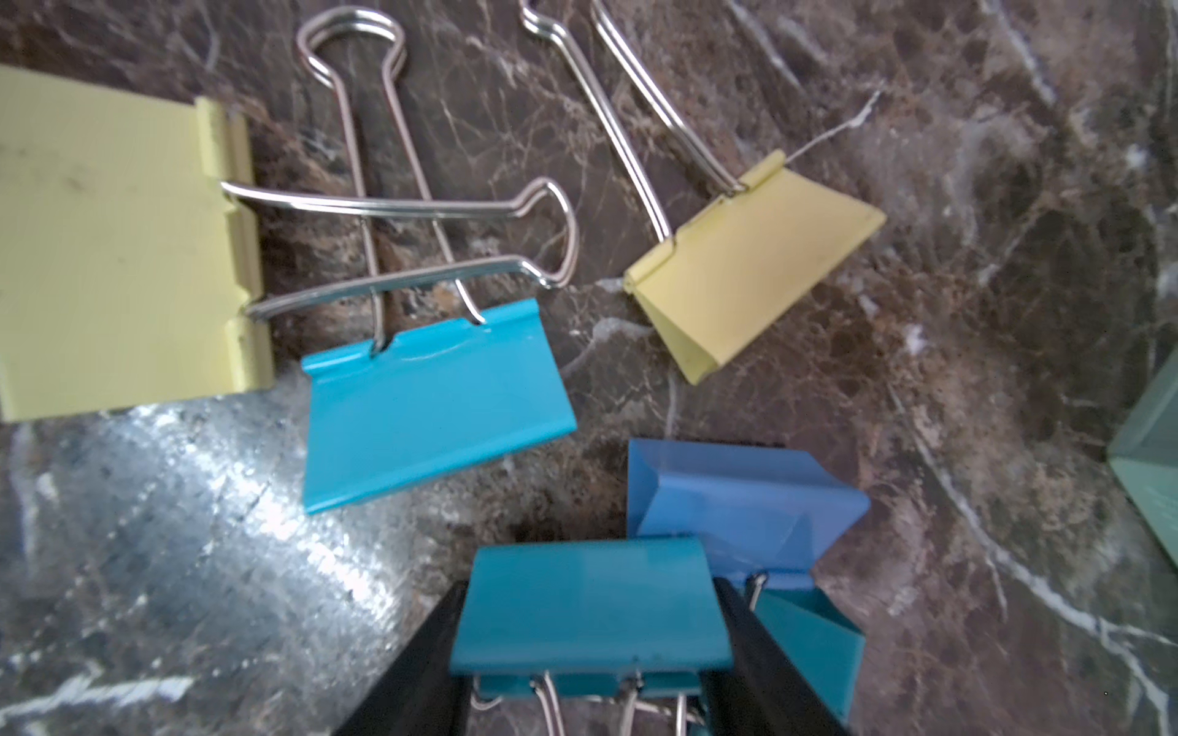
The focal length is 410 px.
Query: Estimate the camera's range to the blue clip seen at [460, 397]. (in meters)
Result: 0.084 meters
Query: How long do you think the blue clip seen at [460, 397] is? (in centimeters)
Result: 5.0 centimeters
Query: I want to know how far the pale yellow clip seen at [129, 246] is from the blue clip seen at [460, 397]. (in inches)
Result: 2.3 inches
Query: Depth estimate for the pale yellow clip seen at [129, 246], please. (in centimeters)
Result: 7.0 centimeters
